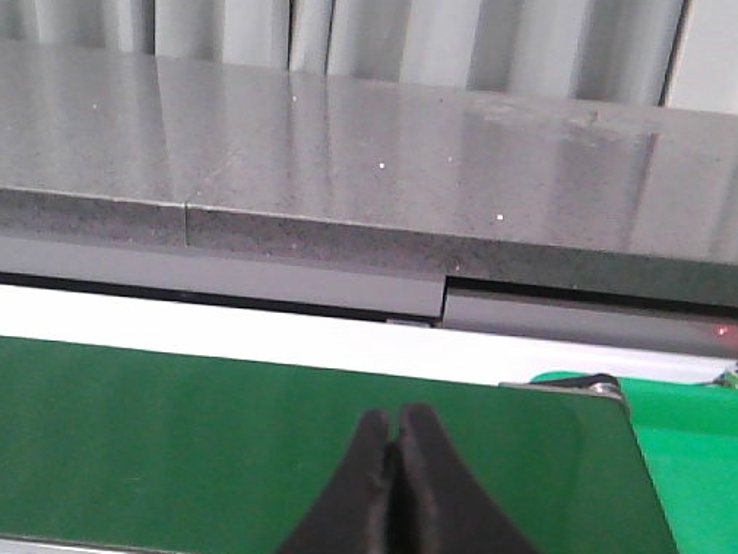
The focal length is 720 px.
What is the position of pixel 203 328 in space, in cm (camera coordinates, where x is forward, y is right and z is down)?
(59.8, -13.6, 4.2)

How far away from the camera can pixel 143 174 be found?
64.2cm

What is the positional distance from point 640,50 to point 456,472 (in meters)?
1.137

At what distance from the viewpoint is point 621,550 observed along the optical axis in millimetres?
329

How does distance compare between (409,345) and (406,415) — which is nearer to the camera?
(406,415)

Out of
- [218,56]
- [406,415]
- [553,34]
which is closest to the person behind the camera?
[406,415]

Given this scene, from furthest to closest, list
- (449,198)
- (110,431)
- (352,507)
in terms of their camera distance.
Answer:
(449,198) → (110,431) → (352,507)

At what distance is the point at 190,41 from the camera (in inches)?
43.76

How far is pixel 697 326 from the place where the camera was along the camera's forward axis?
62.0 cm

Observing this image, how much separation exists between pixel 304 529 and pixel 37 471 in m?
0.319

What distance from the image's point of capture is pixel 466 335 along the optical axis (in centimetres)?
62.4

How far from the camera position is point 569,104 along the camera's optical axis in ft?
3.506

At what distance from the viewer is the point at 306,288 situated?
0.629m

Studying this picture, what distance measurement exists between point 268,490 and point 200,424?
2.44 inches

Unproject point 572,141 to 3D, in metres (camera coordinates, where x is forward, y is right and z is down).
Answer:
(0.889, 0.253, -0.169)

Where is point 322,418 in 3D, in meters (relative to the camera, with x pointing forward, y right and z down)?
(0.400, -0.026, 0.078)

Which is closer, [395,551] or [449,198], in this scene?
[395,551]

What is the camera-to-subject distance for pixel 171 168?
66.3 cm

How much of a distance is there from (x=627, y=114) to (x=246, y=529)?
0.910 m

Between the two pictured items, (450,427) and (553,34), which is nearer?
(450,427)

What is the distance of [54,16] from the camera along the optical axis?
3.620 ft

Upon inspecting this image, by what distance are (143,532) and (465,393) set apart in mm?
193

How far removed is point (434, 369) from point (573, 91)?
65.5 cm
